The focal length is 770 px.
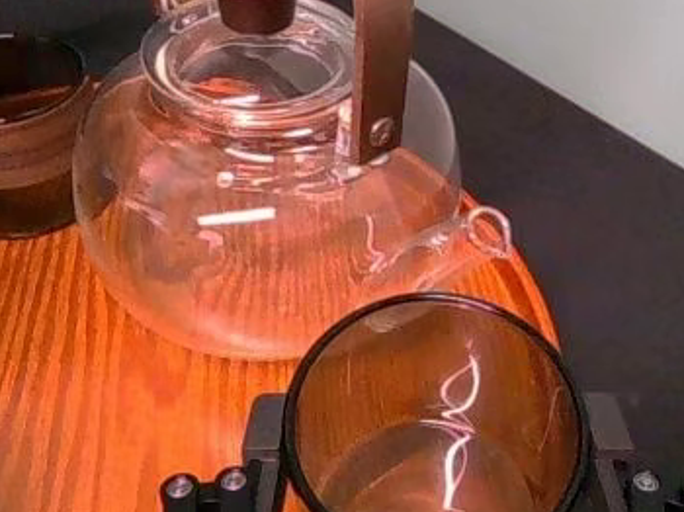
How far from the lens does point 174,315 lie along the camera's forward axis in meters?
0.265

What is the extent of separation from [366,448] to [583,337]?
0.422 ft

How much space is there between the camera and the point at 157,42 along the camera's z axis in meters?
0.264

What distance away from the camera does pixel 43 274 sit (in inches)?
12.45

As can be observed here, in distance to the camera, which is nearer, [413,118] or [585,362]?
[413,118]

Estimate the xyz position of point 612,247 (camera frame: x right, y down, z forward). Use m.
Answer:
(0.120, -0.004, 0.334)

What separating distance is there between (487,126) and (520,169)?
0.039 metres

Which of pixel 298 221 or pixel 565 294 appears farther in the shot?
pixel 565 294

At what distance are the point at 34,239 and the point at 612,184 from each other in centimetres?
26.4

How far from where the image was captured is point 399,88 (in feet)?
0.727

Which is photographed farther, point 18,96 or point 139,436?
point 18,96

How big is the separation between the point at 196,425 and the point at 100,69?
0.249 meters

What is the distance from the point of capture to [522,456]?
195 millimetres

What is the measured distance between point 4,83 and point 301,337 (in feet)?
0.613

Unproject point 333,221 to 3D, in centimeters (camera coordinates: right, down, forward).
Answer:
(-0.2, -1.1, 24.3)

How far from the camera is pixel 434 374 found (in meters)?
0.202

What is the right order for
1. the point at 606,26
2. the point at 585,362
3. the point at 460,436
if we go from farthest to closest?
the point at 606,26 > the point at 585,362 > the point at 460,436

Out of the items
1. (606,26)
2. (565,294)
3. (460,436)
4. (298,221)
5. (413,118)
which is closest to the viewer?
(460,436)

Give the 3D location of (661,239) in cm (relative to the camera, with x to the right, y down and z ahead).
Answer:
(14.5, -0.7, 33.9)

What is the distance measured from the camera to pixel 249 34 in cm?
24.7

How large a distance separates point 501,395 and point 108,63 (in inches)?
13.08

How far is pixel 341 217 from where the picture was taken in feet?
0.797

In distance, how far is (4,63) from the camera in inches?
13.34
